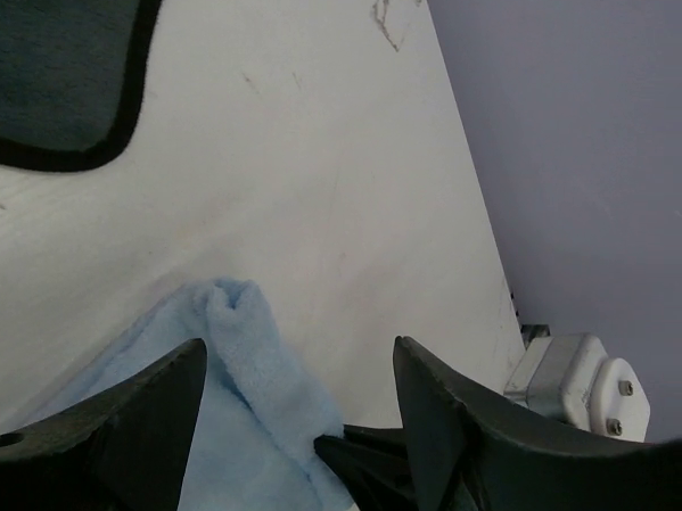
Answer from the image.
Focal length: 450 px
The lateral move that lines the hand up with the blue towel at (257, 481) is 0.029 m to the left.
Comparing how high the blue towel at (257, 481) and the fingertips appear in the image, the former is lower.
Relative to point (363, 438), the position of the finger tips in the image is higher.
